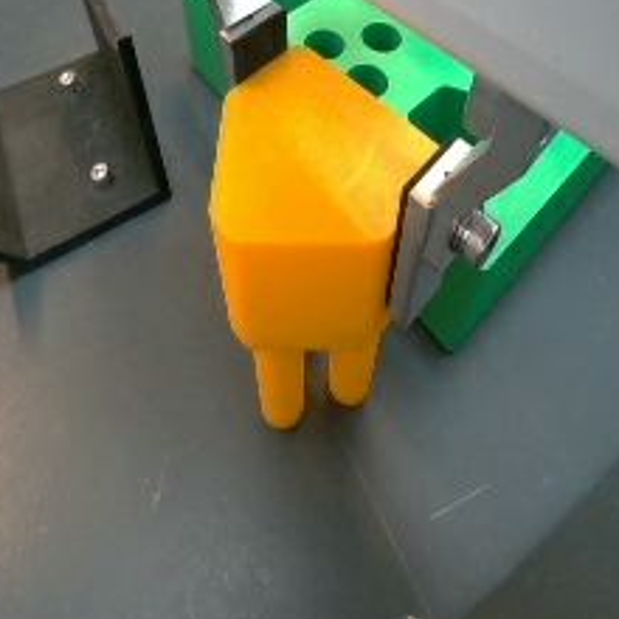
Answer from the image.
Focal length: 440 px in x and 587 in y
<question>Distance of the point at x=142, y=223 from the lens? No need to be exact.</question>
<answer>24 centimeters</answer>
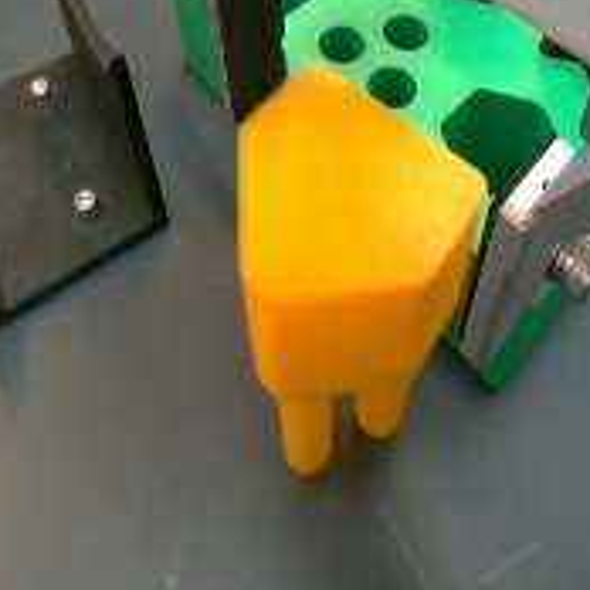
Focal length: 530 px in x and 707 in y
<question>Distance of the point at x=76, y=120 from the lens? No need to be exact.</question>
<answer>29 centimeters</answer>
